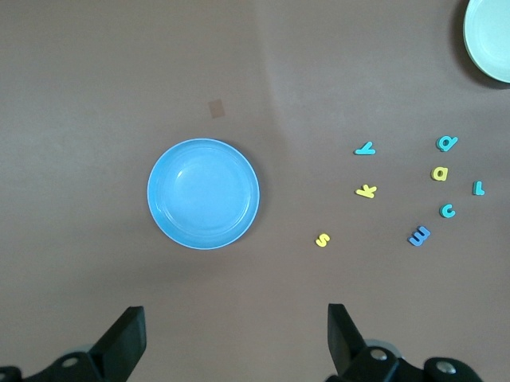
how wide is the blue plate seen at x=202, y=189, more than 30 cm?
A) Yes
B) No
B) No
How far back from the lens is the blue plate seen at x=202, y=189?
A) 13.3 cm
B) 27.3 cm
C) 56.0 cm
C) 56.0 cm
